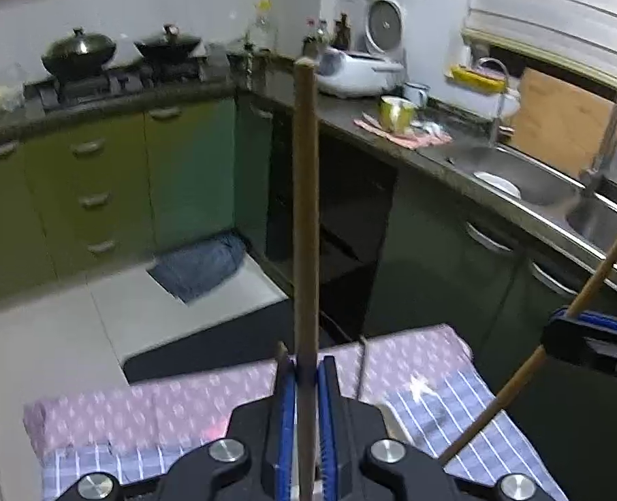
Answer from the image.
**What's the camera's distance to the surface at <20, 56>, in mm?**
Estimated at 1413 millimeters.

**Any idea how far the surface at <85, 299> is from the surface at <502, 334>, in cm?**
Approximately 161 centimeters.

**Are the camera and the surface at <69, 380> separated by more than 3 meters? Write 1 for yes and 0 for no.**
0

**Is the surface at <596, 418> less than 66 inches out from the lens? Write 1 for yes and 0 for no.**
1

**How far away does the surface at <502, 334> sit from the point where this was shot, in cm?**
That's 93 centimeters.

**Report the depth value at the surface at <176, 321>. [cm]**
It's about 161 centimeters away.

